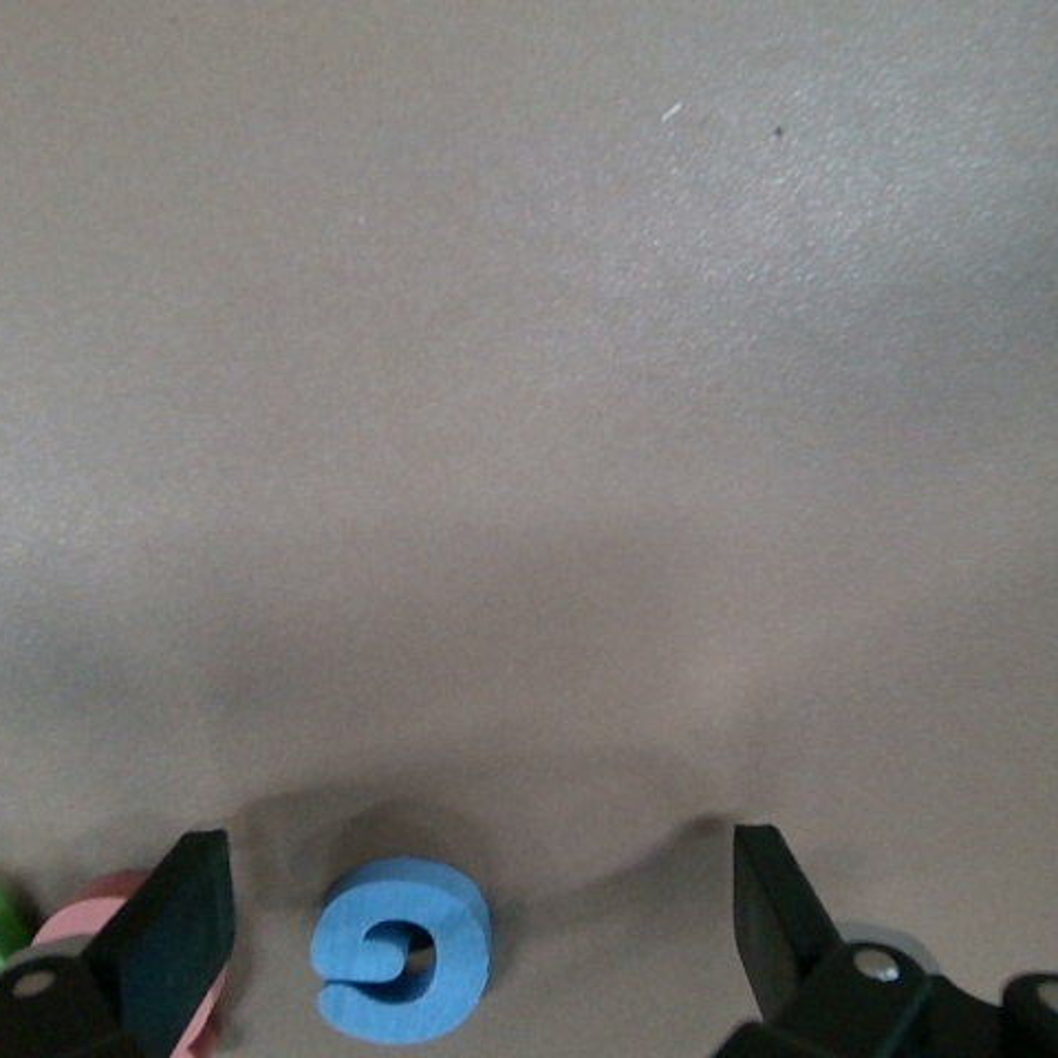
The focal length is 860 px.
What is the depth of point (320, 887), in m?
0.154
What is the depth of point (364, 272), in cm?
14.2
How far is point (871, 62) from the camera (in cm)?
14.0
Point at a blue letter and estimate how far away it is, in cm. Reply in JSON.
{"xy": [402, 946], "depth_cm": 14.9}
